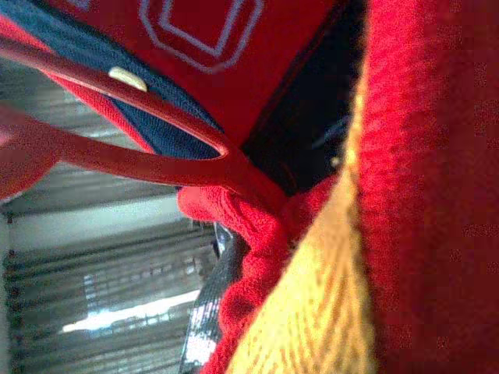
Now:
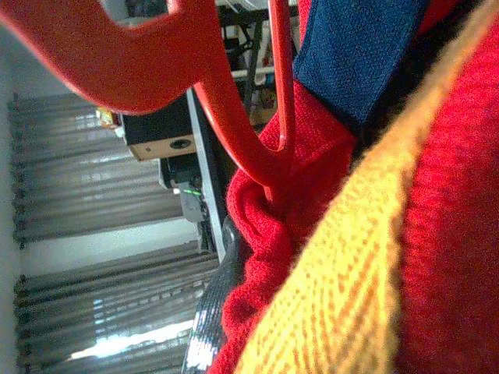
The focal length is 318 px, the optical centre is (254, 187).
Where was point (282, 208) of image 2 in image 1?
on the gripper
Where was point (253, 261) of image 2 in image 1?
on the gripper
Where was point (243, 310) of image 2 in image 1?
on the gripper
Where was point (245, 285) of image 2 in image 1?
on the gripper
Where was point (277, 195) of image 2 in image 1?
on the gripper
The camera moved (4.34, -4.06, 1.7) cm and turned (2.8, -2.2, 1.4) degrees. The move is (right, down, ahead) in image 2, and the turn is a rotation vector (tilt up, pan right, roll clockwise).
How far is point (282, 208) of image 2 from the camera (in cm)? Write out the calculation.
Same point in image 1: it moves with the camera, so can't triangulate
Depth by eye ≈ 7.6 cm
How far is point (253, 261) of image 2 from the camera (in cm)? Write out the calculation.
Same point in image 1: it moves with the camera, so can't triangulate
Depth by eye ≈ 7.0 cm
